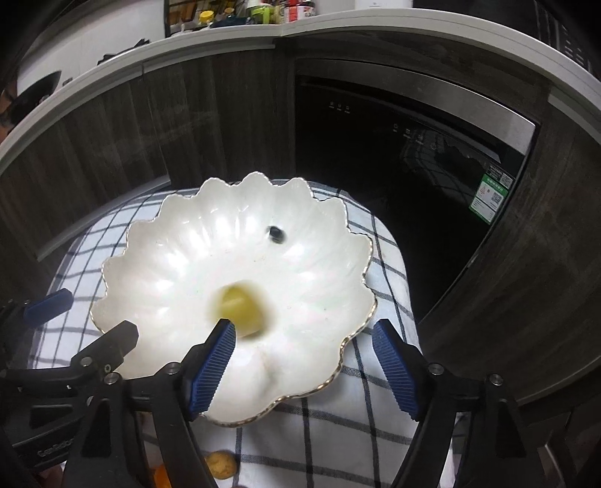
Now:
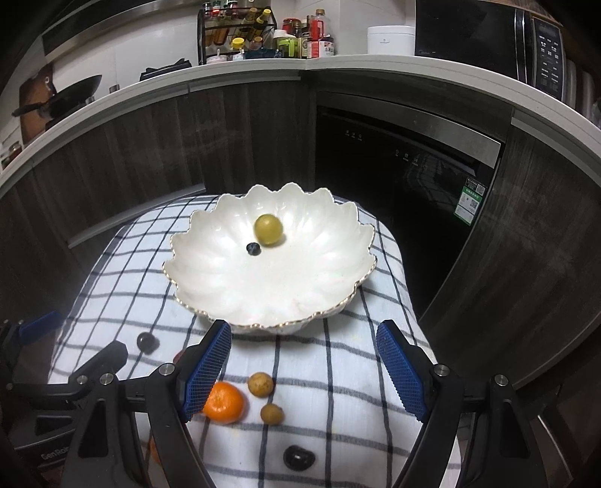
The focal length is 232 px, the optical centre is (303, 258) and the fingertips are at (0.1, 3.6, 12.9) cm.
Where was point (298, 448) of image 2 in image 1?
out of view
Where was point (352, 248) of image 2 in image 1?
[339, 265]
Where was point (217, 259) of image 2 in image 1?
[163, 284]
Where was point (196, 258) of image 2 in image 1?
[135, 287]
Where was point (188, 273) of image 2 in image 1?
[124, 309]
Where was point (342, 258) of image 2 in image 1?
[326, 279]
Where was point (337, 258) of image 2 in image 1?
[318, 279]
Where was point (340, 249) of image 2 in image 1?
[322, 266]
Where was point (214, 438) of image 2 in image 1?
out of view
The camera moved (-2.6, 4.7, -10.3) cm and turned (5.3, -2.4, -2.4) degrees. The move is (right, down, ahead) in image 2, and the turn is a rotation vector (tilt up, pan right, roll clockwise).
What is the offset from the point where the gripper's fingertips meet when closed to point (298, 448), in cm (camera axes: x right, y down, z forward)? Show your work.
Match in image 1: out of view, so can't triangulate
Depth by eye ≈ 15.8 cm
Right of the camera ≈ -0.4 cm
Down from the camera ≈ 17.3 cm
From the fingertips = (right, down, depth) − fingertips = (-0.4, 17.3, 15.8) − (0.1, 3.6, 12.9) = (-0.5, 13.7, 2.9) cm
Between the fingers? no
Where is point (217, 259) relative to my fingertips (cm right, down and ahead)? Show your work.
Match in image 1: (163, 284)
Lens distortion: too large to triangulate
Depth by eye ≈ 35.5 cm
Right of the camera ≈ -13.8 cm
Down from the camera ≈ 0.1 cm
From the fingertips = (right, down, depth) − fingertips = (-13.8, 0.1, 35.5) − (0.1, 3.6, 12.9) = (-13.9, -3.5, 22.6) cm
Between the fingers? no
